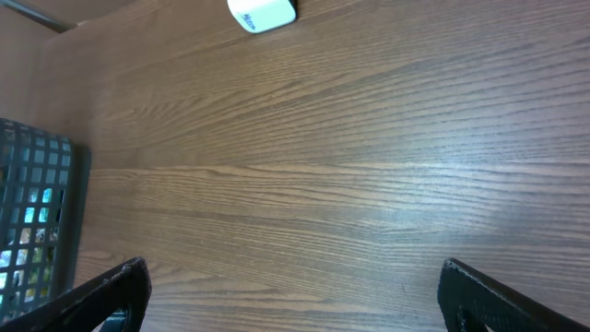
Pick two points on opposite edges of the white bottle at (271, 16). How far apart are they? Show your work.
True span ≈ 8.9 cm
Endpoints: (234, 16), (295, 16)
Span in pixels = 295 - 234 = 61 px
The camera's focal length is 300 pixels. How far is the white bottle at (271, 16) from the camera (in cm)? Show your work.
Distance from the camera = focal length · true span / span in pixels = 300 · 8.9 / 61 = 43.8 cm
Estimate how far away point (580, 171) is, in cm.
26.7
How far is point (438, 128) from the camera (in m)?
0.328
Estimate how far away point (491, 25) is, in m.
0.319
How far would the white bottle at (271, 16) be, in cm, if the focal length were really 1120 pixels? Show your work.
Distance from the camera = focal length · true span / span in pixels = 1120 · 8.9 / 61 = 163.4 cm
